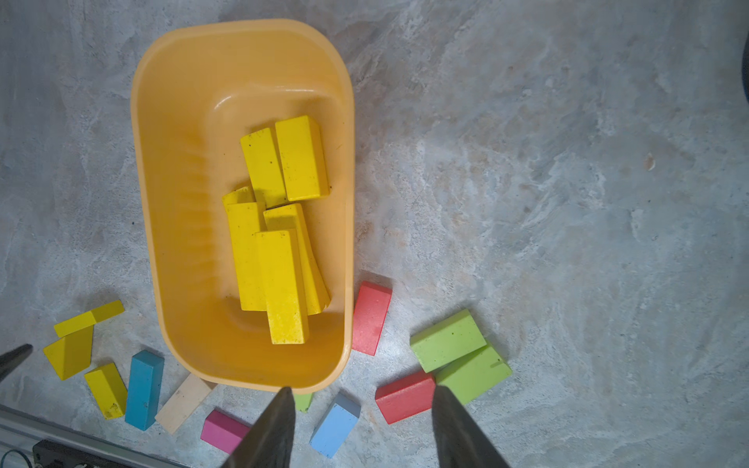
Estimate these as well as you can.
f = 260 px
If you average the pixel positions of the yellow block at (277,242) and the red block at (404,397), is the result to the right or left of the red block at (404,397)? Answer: left
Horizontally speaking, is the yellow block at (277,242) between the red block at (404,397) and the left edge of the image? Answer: yes
